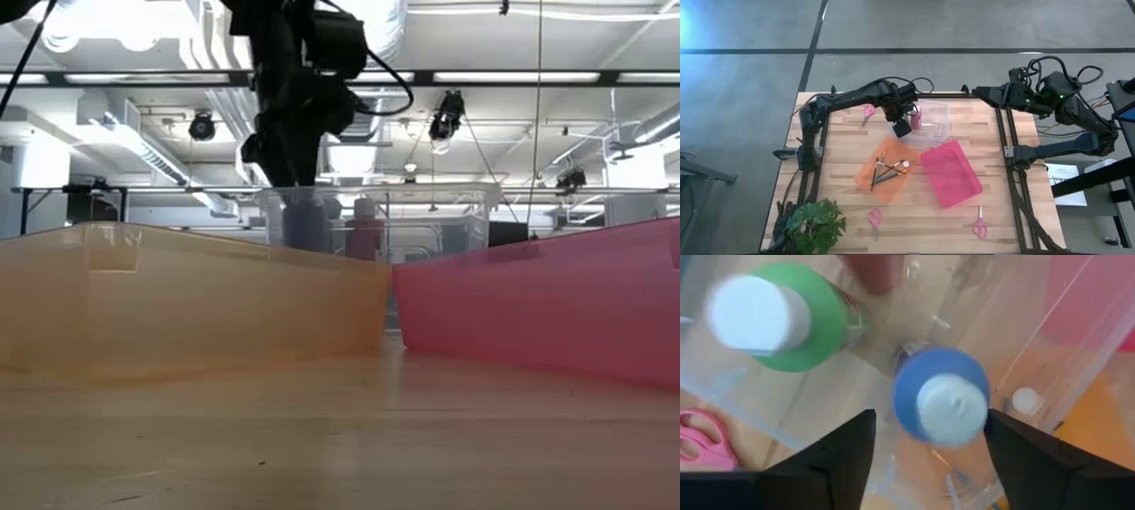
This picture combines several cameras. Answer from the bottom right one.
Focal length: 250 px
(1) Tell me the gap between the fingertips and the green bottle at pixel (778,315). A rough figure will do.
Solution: 7 cm
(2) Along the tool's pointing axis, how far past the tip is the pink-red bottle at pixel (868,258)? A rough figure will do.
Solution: 3 cm
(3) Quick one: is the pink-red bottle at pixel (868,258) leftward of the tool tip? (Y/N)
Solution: Y
